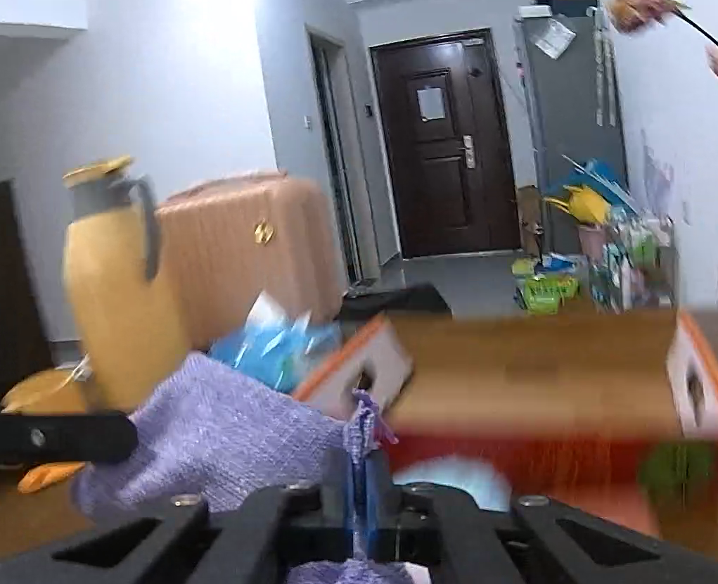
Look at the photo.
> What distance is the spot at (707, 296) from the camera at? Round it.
about 148 cm
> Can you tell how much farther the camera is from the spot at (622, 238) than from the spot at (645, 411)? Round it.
about 155 cm
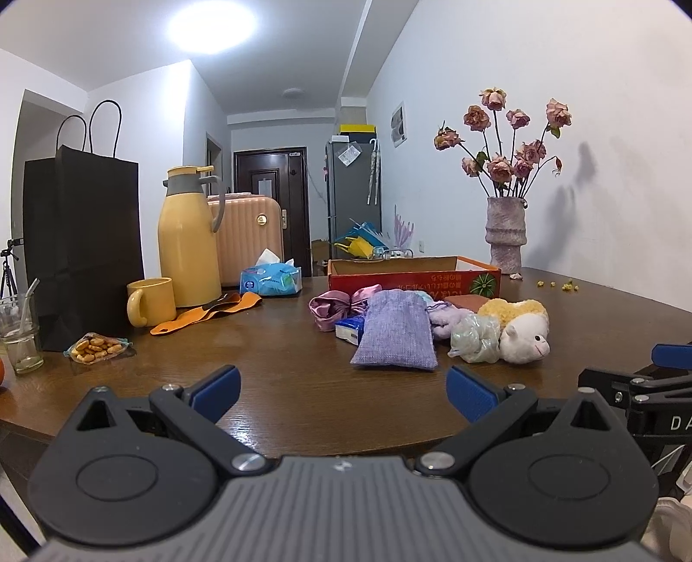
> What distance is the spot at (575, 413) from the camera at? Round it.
about 7 cm
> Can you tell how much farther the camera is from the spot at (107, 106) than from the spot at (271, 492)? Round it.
about 227 cm
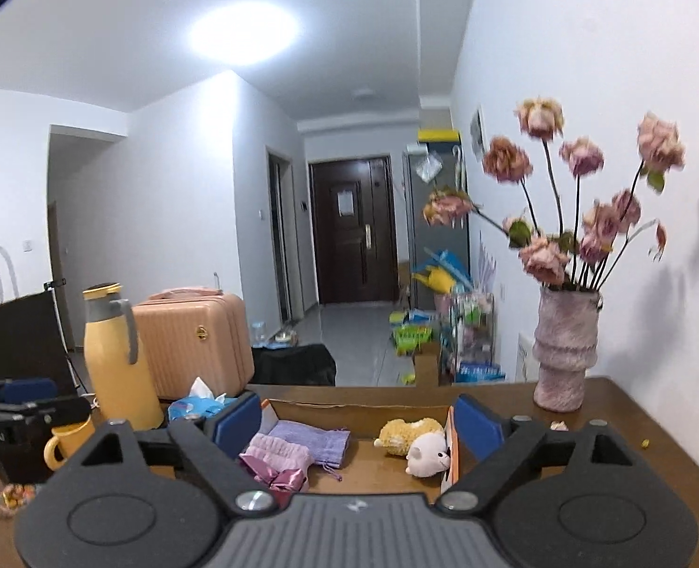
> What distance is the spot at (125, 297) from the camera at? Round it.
about 319 cm
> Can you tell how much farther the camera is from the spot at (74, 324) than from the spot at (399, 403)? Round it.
about 276 cm
